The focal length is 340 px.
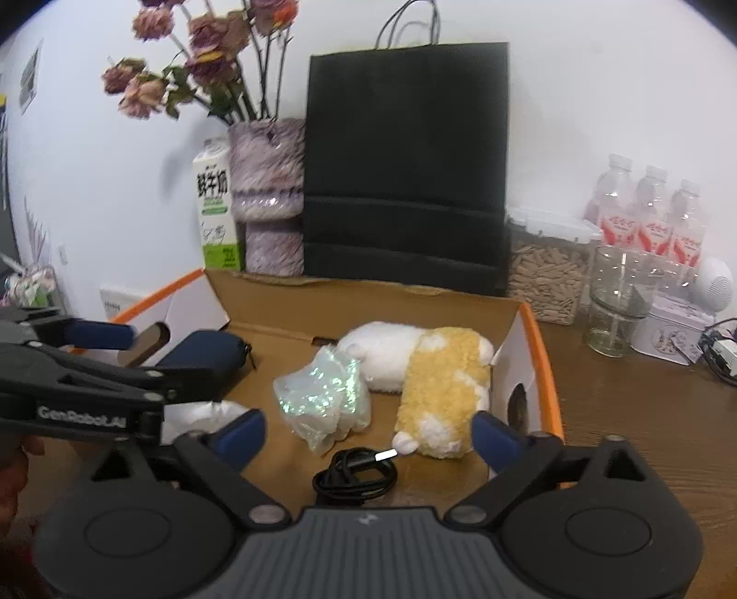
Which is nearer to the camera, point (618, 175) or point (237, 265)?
point (618, 175)

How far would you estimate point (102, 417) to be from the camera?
0.086 m

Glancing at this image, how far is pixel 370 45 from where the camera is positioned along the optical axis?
37.5 cm

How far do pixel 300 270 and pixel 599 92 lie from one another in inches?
20.65

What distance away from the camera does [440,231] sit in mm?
379

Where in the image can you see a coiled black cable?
[354, 474]

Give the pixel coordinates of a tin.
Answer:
[672,327]

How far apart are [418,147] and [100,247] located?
3.576 feet

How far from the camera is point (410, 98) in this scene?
1.050 ft

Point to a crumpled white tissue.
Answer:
(198,414)

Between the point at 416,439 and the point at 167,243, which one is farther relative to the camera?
the point at 167,243

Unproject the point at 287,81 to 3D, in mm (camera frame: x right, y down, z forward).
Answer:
(-135, -410, 438)

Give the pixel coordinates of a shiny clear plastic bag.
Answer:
(322, 396)

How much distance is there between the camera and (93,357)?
211mm

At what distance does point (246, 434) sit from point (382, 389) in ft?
0.528

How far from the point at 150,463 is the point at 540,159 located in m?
0.505

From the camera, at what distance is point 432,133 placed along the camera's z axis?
330mm

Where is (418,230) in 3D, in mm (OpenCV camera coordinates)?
(57, -120, 389)

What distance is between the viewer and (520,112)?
0.361 metres

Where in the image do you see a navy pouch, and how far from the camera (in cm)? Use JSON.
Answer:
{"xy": [202, 355], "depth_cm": 26.0}

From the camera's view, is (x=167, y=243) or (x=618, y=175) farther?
(x=167, y=243)

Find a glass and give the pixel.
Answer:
(617, 300)

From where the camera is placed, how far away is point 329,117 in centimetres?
36.2
